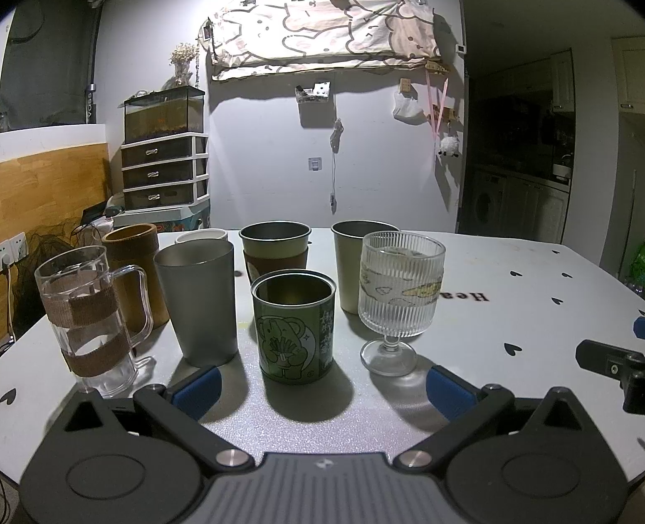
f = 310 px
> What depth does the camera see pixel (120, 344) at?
It's 22.7 centimeters away.
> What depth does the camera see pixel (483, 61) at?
It's 209.0 centimeters away.
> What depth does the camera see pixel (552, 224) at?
It's 177.3 centimeters away.
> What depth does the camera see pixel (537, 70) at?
It's 163.8 centimeters away.
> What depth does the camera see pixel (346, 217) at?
It's 131.0 centimeters away.
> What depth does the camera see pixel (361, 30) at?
It's 99.2 centimeters away.
